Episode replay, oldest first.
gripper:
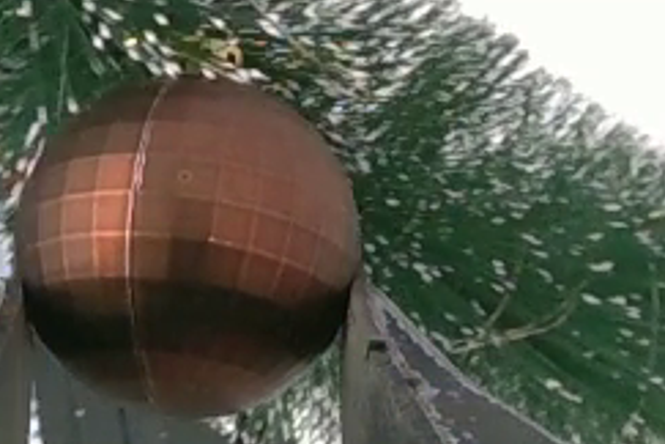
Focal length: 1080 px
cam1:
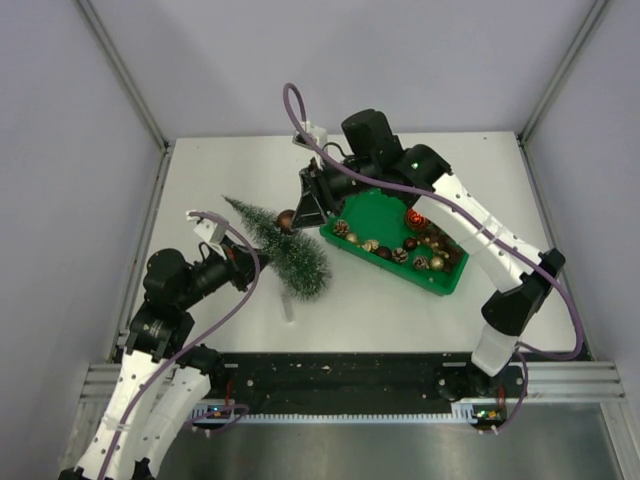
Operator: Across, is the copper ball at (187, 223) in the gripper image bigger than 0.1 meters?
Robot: No
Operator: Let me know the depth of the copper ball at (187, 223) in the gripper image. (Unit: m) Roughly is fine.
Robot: Approximately 0.13 meters
